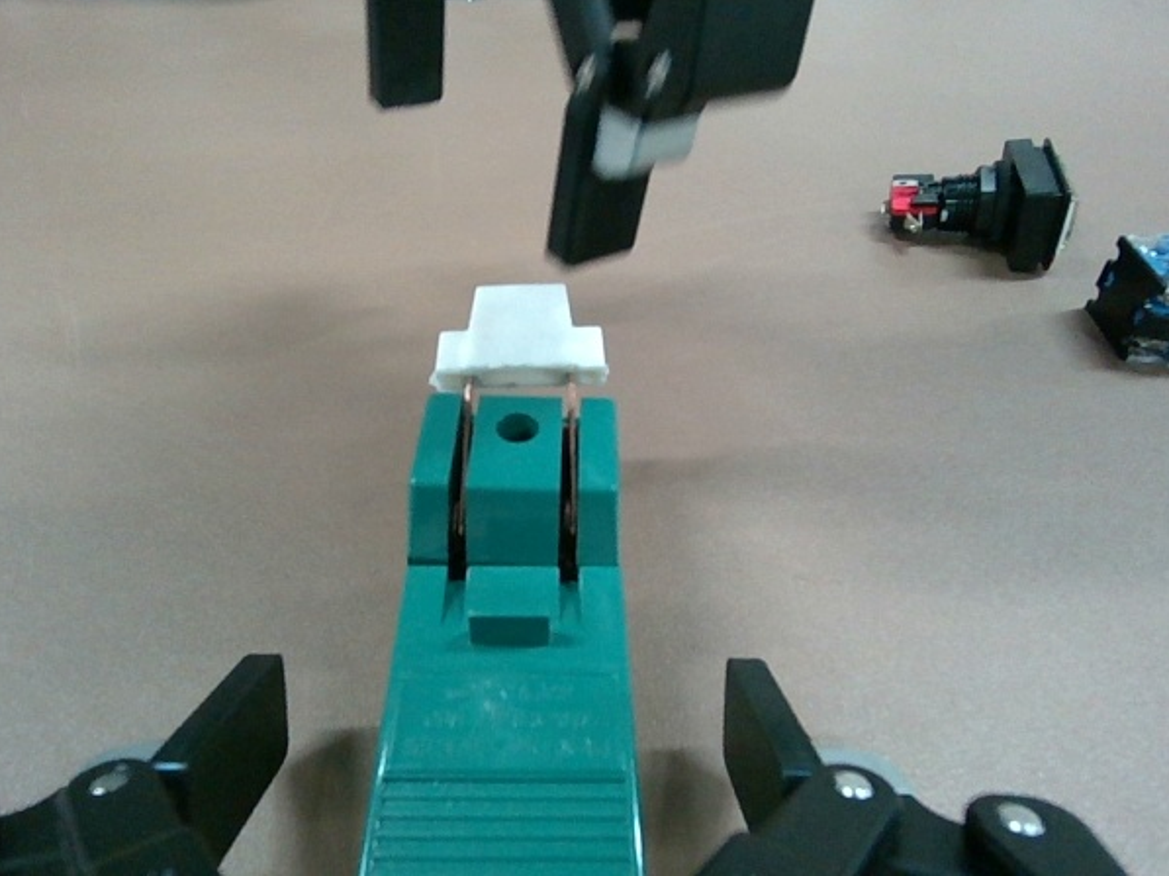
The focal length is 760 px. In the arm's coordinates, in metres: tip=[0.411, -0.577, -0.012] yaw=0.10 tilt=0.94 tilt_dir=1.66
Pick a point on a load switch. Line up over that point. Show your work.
Load switch: at (508, 651)
Where the gripper would land: (504, 701)
Offset right in the image ≈ 0.002 m
Offset up in the image ≈ -0.007 m, ignoring height (the point only appears above the landing spot because of the viewpoint)
Image right, in the arm's axes = (cos(yaw), sin(yaw)) = (cos(0.10), sin(0.10)) = (0.995, 0.100)
Image up, in the arm's axes = (-sin(yaw), cos(yaw)) = (-0.100, 0.995)
Move = offset right × image right + offset up × image up = 0.002 × (0.995, 0.100) + (-0.007) × (-0.100, 0.995) = (0.003, -0.007) m
Target = tip + move = (0.411, -0.577) + (0.003, -0.007) = (0.414, -0.584) m
Distance to move = √(0.003² + (-0.007)²) = 0.008 m
Lined up before the move (within 0.02 m)? 0.008 < 0.02, so yes
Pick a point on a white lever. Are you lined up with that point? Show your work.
White lever: at (521, 340)
Where the gripper would land: (504, 701)
Offset right in the image ≈ 0.004 m
Offset up in the image ≈ 0.065 m
Image right, in the arm's axes = (cos(yaw), sin(yaw)) = (cos(0.10), sin(0.10)) = (0.995, 0.100)
Image up, in the arm's axes = (-sin(yaw), cos(yaw)) = (-0.100, 0.995)
Move = offset right × image right + offset up × image up = 0.004 × (0.995, 0.100) + 0.065 × (-0.100, 0.995) = (-0.003, 0.065) m
Target = tip + move = (0.411, -0.577) + (-0.003, 0.065) = (0.408, -0.512) m
Distance to move = √((-0.003)² + 0.065²) = 0.065 m
Lined up (within 0.02 m)? 0.065 ≥ 0.02, so no
